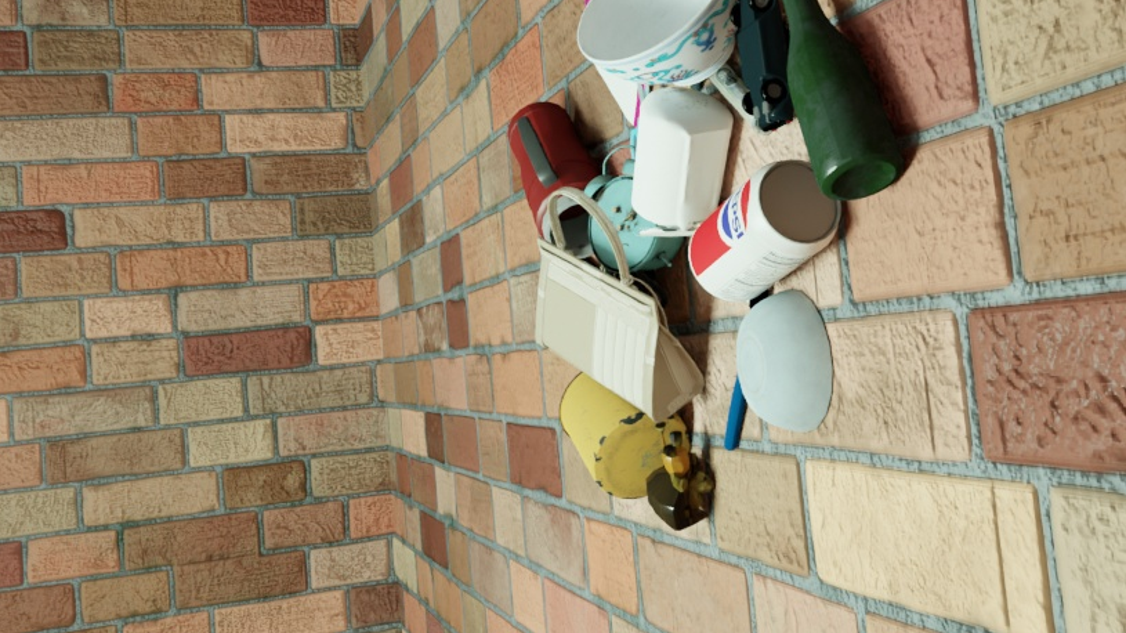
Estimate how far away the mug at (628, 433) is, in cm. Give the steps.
Edge pixels: (562, 396), (688, 452)
Actual span ≈ 12.9 cm
Span in the image = sqrt((688 - 562)^2 + (452 - 396)^2) = 138 px
Focal length ≈ 1270 px
Distance from the camera = focal length * actual span / span in the image = 1270 * 12.9 / 138 = 118.7 cm
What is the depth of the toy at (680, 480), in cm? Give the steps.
Edge pixels: (656, 424), (707, 517)
Actual span ≈ 9.4 cm
Span in the image = sqrt((707 - 656)^2 + (517 - 424)^2) = 106 px
Distance from the camera = focal length * actual span / span in the image = 1270 * 9.4 / 106 = 112.6 cm
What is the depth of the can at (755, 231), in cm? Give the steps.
Edge pixels: (695, 280), (816, 179)
Actual span ≈ 11.4 cm
Span in the image = sqrt((816 - 695)^2 + (280 - 179)^2) = 158 px
Distance from the camera = focal length * actual span / span in the image = 1270 * 11.4 / 158 = 91.6 cm
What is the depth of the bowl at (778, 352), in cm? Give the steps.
Edge pixels: (786, 289), (785, 430)
Actual span ≈ 10.5 cm
Span in the image = sqrt((786 - 785)^2 + (430 - 289)^2) = 141 px
Distance from the camera = focal length * actual span / span in the image = 1270 * 10.5 / 141 = 94.6 cm
